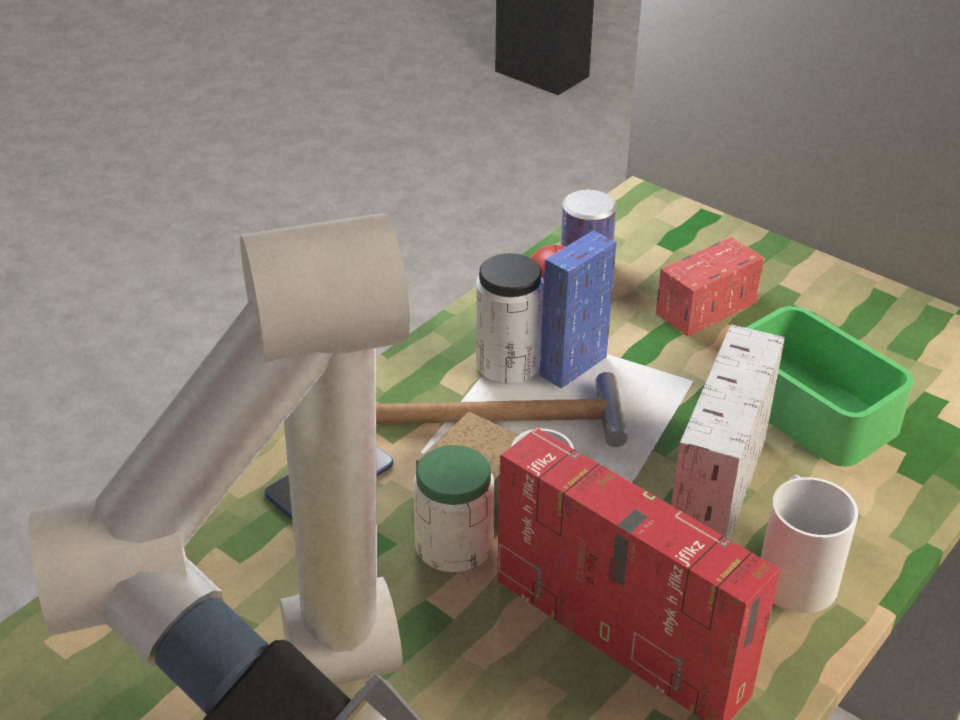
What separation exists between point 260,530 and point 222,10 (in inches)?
140.10

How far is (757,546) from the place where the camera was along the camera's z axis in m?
1.457

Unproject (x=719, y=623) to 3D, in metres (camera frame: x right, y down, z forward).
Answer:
(0.216, 0.238, 1.188)

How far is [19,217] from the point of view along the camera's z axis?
3610 millimetres

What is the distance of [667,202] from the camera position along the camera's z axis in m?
2.009

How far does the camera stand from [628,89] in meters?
4.217

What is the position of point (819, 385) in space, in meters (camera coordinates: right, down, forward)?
(0.430, 0.032, 1.668)

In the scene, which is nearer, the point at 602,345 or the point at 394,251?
the point at 394,251

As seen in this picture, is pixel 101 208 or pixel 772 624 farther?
pixel 101 208

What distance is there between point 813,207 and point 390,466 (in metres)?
0.752

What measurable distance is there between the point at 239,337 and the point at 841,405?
3.347 feet

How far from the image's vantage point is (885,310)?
5.900 feet

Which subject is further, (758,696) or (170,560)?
(758,696)

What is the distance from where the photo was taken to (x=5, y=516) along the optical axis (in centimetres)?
272.8

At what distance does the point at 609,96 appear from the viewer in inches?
164.52

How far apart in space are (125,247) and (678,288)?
2.153 m

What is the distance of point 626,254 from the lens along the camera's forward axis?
1899 mm
